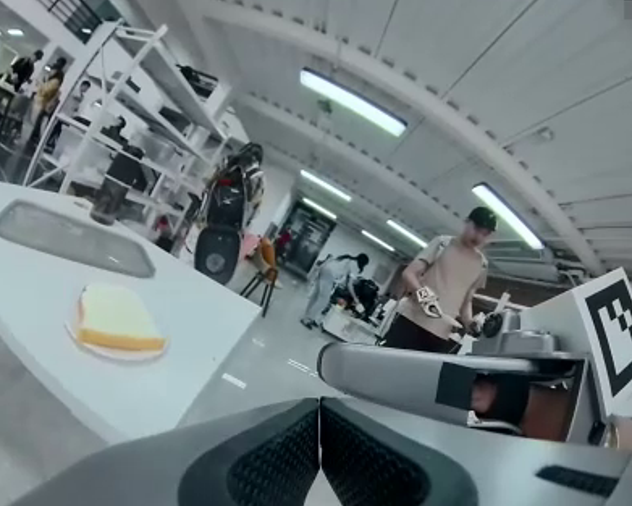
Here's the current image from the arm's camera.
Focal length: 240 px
- distance from camera to the spot at x=244, y=290: 3.27 metres
- camera depth of the spot at x=332, y=228: 4.78 metres
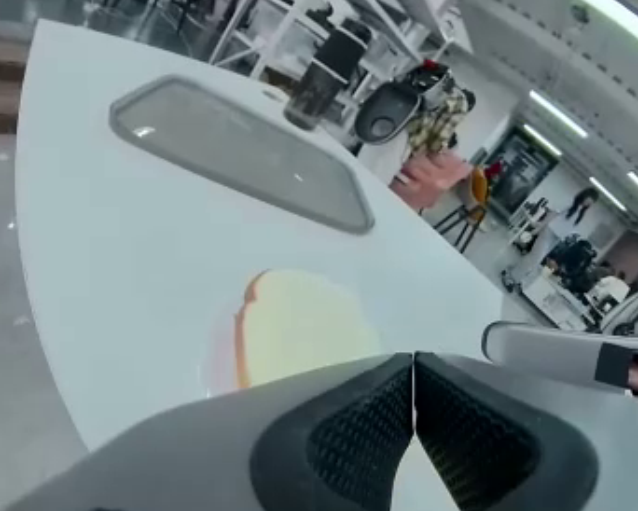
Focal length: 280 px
- distance from camera to the spot at x=487, y=336: 0.13 metres
- camera depth of the spot at x=532, y=288: 2.79 metres
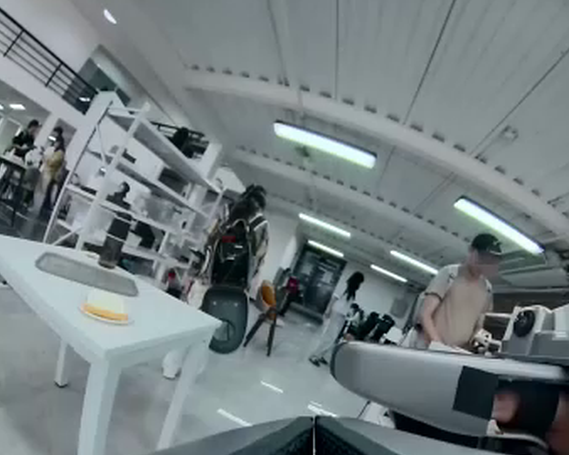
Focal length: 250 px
- distance from camera to the spot at x=420, y=371: 0.09 metres
- camera depth of the spot at x=281, y=159: 4.57 metres
